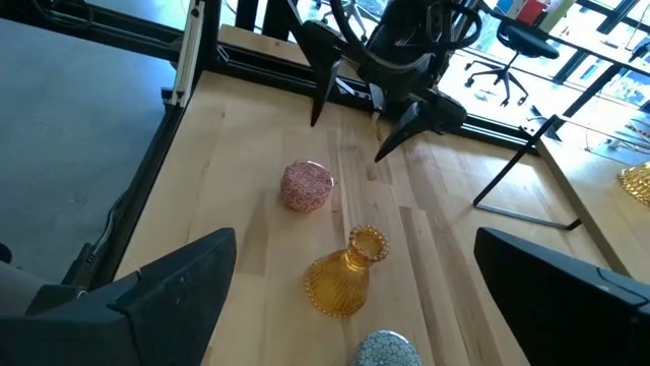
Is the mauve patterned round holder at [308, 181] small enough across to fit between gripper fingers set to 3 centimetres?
No
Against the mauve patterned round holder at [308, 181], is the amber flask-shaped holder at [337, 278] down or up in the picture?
down
